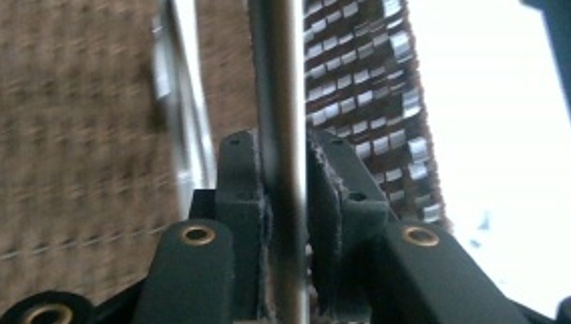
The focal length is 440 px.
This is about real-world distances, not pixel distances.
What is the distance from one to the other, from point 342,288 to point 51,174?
174 mm

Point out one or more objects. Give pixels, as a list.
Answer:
- bar [280,49]

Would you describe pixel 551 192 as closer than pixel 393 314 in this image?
No

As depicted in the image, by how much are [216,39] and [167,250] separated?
9.22 inches

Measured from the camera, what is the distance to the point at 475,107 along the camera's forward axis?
51.3cm

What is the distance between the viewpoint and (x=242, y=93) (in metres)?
0.286

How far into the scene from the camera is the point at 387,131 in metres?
0.227

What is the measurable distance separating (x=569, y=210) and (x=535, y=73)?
19.3 cm

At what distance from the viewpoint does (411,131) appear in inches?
8.50

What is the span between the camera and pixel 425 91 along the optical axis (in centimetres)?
21.4

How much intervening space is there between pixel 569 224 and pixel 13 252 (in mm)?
665

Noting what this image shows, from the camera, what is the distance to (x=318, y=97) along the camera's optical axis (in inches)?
10.32

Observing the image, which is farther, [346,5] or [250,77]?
[250,77]

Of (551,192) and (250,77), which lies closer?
(250,77)

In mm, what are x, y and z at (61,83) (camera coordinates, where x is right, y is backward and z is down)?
(-115, -212, -40)

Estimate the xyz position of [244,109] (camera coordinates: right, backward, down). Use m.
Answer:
(-0.028, -0.285, -0.035)

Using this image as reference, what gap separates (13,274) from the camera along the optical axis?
0.187m

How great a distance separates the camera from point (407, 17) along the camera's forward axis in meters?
0.215
